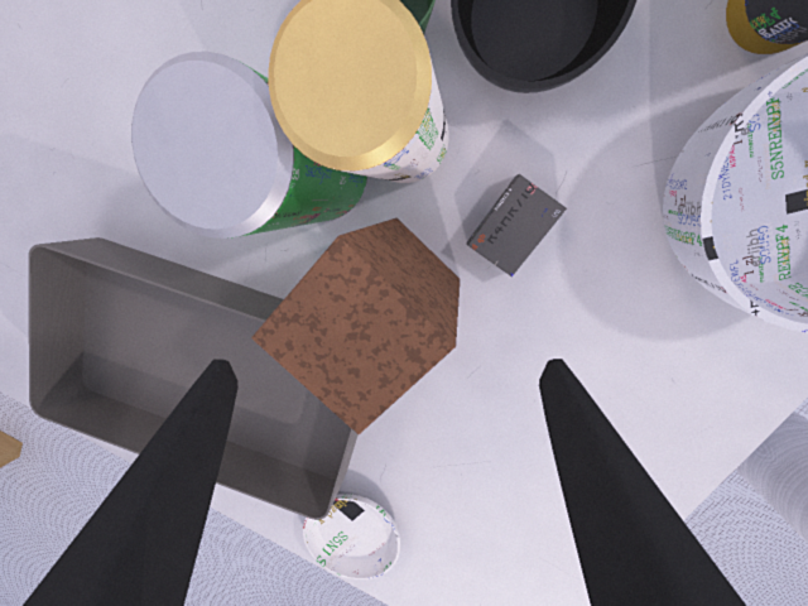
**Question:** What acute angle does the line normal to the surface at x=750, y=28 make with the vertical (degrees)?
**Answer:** 89°

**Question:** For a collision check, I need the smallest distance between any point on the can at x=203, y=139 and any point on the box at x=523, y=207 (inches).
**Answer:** 3.0 inches

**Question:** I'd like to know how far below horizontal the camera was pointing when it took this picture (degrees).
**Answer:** 72°

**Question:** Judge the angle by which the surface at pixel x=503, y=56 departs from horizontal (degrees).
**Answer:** 0°

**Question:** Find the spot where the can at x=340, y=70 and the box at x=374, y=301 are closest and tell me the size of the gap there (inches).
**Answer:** 0.9 inches

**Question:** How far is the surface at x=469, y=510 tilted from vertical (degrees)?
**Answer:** 90°

